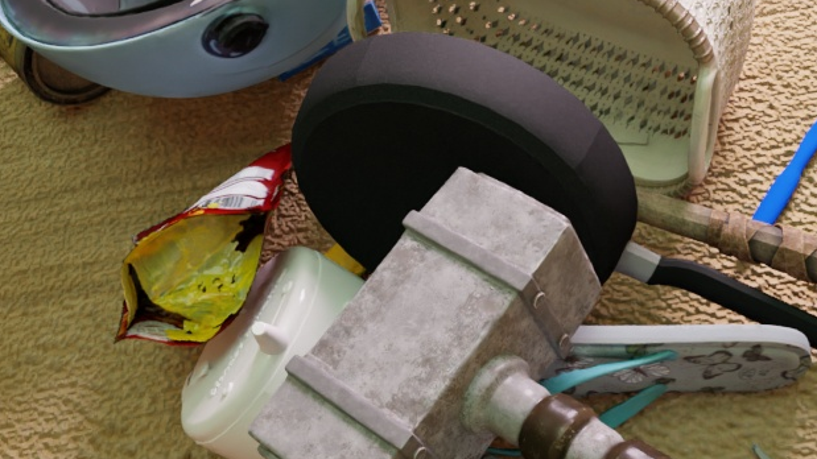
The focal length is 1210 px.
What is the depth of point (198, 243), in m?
0.708
